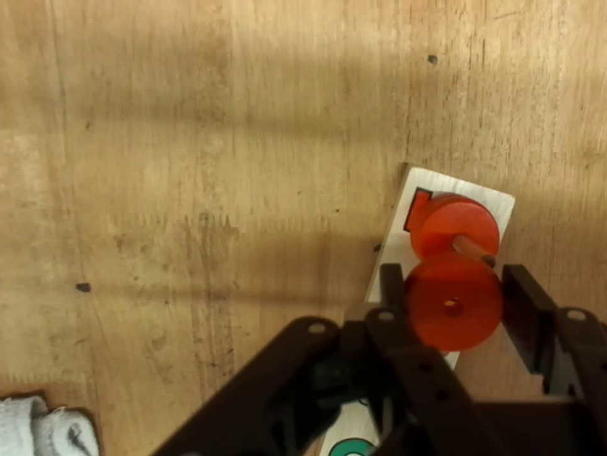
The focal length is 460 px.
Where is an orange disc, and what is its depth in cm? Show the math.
Pixel: (453, 295)
Edge pixels: (442, 253), (466, 349)
Apparent size = √((466 - 442)² + (349 - 253)²) = 99 px
Actual size ≈ 3.5 cm
Depth = focal length · actual size / apparent size = 460 · 3.5 / 99 = 16.3 cm
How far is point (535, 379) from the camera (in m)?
0.256
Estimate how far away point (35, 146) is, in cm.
20.7
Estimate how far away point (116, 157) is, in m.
0.211
